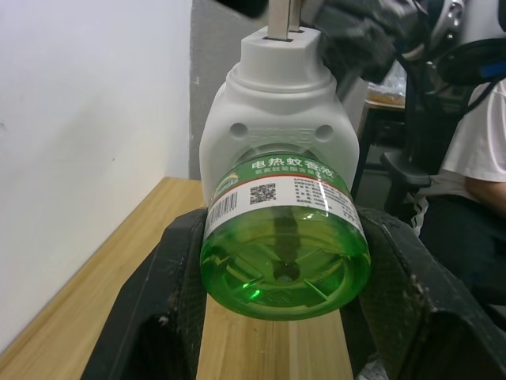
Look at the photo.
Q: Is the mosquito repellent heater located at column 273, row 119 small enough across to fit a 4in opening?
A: Yes
